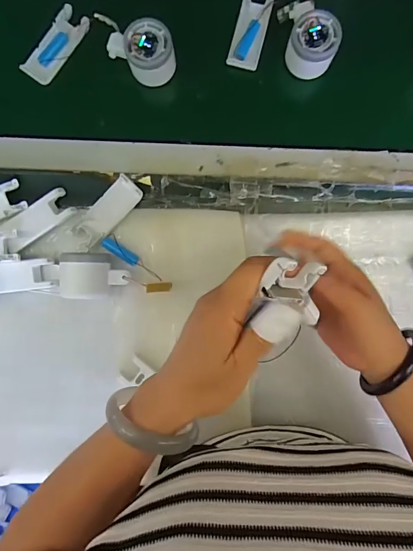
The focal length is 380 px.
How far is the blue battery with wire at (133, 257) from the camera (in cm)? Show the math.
Opposite edges: (104, 237), (160, 281)
Physical span ≈ 8.8 cm
Apparent span = √((160 - 104)² + (281 - 237)²) = 71 px
Depth = focal length · physical span / apparent span = 380 · 8.8 / 71 = 47.1 cm
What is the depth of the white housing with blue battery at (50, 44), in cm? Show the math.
Opposite edges: (85, 16), (37, 82)
Physical span ≈ 10.9 cm
Apparent span = √((85 - 37)² + (82 - 16)²) = 82 px
Depth = focal length · physical span / apparent span = 380 · 10.9 / 82 = 50.5 cm
